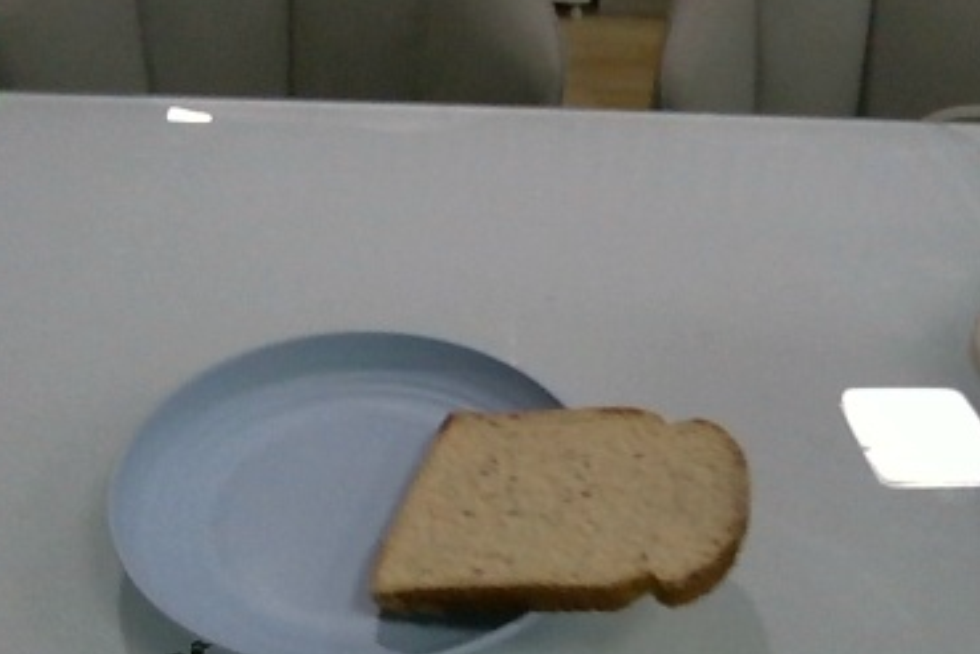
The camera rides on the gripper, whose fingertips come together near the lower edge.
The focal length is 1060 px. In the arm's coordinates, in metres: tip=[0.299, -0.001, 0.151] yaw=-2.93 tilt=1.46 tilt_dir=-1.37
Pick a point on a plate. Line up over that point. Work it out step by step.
Plate: at (266, 506)
Spot straight below the gripper: below the image
Gap right in the image: about -0.087 m
Gap up in the image: about 0.264 m
Image right, in the arm's axes = (cos(yaw), sin(yaw)) = (cos(-2.93), sin(-2.93)) = (-0.978, -0.210)
Image up, in the arm's axes = (-sin(yaw), cos(yaw)) = (0.210, -0.978)
Move = gap right * image right + gap up * image up = -0.087 * (-0.978, -0.210) + 0.264 * (0.210, -0.978) = (0.141, -0.240) m
Target = tip + move = (0.299, -0.001) + (0.141, -0.240) = (0.440, -0.241) m
Distance to move = sqrt(0.141^2 + (-0.240)^2) = 0.278 m
Already lined up (within 0.02 m)? 0.278 >= 0.02, so no
